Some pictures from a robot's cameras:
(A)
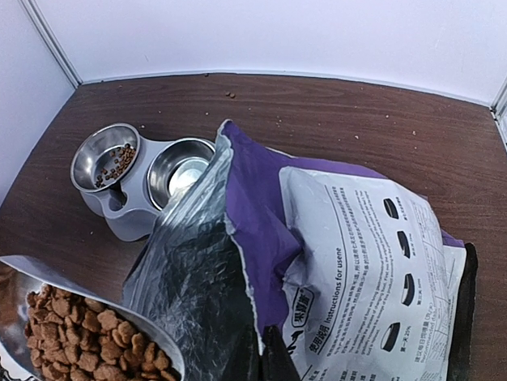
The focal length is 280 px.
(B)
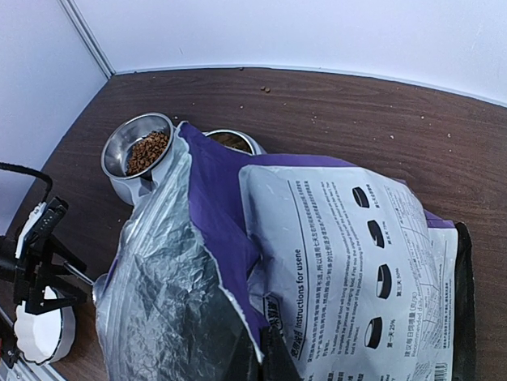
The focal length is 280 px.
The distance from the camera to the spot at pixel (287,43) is 52.8 cm.
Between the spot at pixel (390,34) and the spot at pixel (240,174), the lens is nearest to the spot at pixel (240,174).
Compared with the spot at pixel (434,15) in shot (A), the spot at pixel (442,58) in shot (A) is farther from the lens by 6.6 cm.
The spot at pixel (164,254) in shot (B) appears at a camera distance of 15.3 cm.
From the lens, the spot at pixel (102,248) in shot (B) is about 40.5 cm away.
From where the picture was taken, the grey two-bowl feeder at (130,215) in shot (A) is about 36.1 cm away.
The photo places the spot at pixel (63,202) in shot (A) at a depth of 45.5 cm.
